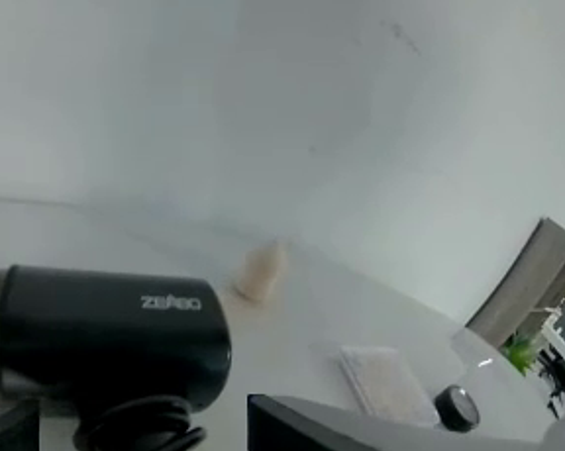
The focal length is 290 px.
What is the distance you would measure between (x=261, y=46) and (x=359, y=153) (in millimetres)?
194

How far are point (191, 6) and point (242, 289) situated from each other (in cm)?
29.5

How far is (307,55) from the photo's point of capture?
34.6 centimetres

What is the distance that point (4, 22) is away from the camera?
0.17 metres

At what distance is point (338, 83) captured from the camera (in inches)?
14.90

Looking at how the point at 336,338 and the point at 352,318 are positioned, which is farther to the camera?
the point at 352,318

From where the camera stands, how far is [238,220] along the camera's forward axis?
0.41 m

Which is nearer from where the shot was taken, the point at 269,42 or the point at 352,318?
the point at 269,42

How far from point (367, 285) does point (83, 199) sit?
17.11 inches

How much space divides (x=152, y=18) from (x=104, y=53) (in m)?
0.06

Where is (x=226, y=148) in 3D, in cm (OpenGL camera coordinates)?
(-6.3, 9.5, -35.6)

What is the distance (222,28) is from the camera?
0.29m

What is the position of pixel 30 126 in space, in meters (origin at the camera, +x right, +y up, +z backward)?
(-0.260, 0.120, -0.235)

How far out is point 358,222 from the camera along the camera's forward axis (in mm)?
485

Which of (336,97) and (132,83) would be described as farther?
(336,97)

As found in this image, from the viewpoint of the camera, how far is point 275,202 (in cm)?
41.8

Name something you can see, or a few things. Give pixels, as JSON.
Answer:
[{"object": "black hair dryer", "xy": [93, 332]}, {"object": "white packet", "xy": [381, 377]}]

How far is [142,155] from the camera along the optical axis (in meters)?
0.31
